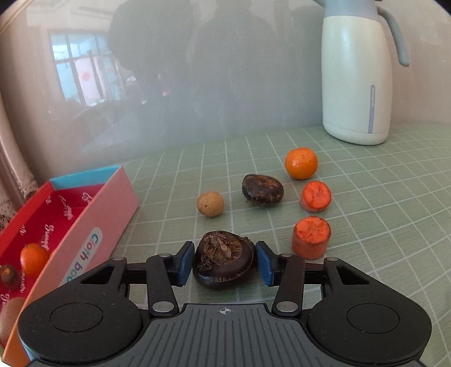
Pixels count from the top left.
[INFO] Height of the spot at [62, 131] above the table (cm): 10
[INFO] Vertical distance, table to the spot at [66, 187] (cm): 4
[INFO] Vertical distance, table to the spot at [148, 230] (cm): 0
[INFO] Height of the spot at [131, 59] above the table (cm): 20
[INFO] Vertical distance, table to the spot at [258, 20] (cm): 22
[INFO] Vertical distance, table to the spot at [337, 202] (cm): 0
